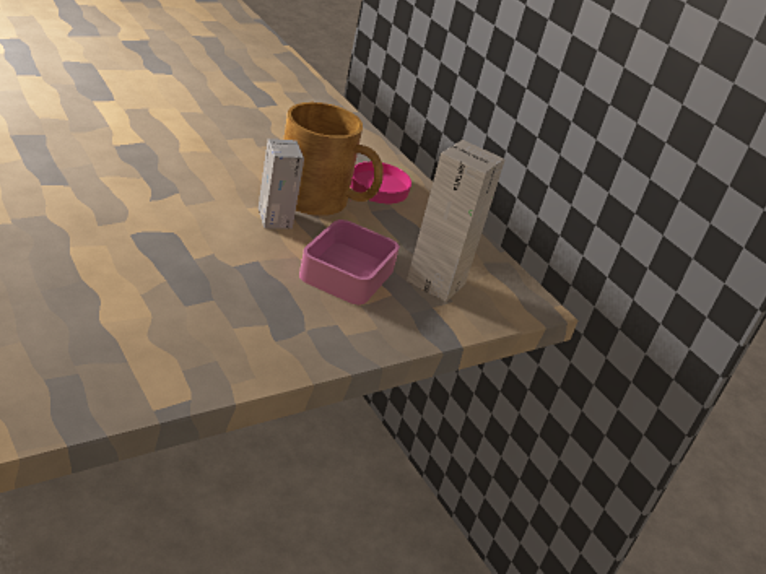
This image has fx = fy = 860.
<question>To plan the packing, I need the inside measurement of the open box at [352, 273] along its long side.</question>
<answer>Roughly 8.0 cm.</answer>
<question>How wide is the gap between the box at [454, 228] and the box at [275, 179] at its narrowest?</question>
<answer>Roughly 13.7 cm.</answer>
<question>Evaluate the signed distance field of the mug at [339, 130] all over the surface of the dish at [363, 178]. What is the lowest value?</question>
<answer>Roughly 1.3 cm.</answer>
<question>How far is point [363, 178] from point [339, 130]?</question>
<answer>Roughly 8.3 cm.</answer>
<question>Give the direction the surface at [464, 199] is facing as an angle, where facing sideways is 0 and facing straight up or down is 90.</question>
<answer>Roughly 0 deg.</answer>
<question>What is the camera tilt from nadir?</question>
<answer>Roughly 55 deg.</answer>
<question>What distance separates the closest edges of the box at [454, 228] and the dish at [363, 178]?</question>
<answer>Roughly 11.9 cm.</answer>
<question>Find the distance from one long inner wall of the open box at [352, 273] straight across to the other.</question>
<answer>Roughly 6.7 cm.</answer>
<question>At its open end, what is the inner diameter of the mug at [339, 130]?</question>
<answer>Roughly 7.4 cm.</answer>
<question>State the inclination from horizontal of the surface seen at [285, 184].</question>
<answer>Roughly 90 deg.</answer>
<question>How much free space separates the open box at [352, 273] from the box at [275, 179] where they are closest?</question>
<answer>Roughly 4.5 cm.</answer>
